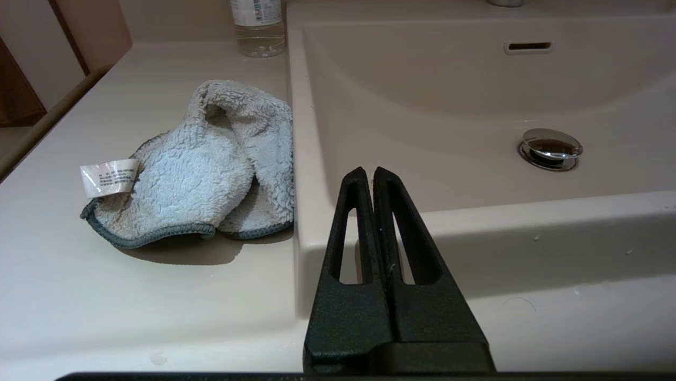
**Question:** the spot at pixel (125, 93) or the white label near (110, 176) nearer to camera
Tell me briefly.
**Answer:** Going with the white label near (110, 176).

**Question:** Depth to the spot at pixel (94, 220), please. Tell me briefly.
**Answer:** 21.1 centimeters, roughly.

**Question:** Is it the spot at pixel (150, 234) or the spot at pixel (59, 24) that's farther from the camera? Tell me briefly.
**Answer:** The more distant is the spot at pixel (59, 24).

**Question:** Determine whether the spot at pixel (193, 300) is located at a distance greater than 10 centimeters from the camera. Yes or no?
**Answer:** yes

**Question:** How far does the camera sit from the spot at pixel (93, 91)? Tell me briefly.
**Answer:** I'd say 38.8 centimeters.

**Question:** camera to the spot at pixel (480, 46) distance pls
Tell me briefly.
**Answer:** Its depth is about 43.6 centimeters.

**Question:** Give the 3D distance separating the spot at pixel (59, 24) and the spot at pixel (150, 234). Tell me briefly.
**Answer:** My estimate is 43.4 centimeters.

